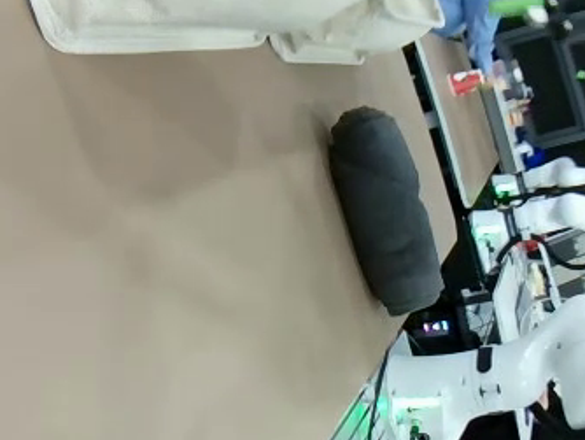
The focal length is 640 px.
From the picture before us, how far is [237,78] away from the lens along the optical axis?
513 millimetres

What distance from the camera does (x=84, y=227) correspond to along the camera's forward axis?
315 millimetres

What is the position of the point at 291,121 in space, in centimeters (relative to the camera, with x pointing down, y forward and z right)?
(-9.2, 58.9, 0.0)

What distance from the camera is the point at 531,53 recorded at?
4.433 metres

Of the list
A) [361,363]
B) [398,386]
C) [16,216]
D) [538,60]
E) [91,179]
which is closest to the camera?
[16,216]

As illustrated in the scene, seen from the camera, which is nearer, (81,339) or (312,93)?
(81,339)

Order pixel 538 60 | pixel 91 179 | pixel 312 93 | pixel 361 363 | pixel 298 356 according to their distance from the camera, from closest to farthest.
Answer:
pixel 91 179 → pixel 298 356 → pixel 361 363 → pixel 312 93 → pixel 538 60

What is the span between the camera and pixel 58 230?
29.9 centimetres

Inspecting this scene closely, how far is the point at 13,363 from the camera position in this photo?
0.823 feet

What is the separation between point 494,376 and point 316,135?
0.544 metres

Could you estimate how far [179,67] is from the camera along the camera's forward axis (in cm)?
43.9

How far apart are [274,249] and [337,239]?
5.39 inches

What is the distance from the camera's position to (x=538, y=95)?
4486 millimetres

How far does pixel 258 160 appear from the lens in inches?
19.98

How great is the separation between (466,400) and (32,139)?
85.1cm

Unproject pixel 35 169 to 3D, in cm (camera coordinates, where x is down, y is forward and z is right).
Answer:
(-2.7, 29.4, -12.5)

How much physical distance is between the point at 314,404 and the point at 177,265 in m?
0.183

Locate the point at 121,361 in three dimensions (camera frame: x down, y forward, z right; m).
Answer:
(0.072, 0.313, -0.088)

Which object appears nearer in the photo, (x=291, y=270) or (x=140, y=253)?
(x=140, y=253)

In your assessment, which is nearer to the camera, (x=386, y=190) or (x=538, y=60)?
(x=386, y=190)

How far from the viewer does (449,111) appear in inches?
82.34

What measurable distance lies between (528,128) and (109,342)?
4732 millimetres

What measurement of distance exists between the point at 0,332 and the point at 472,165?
2178 mm
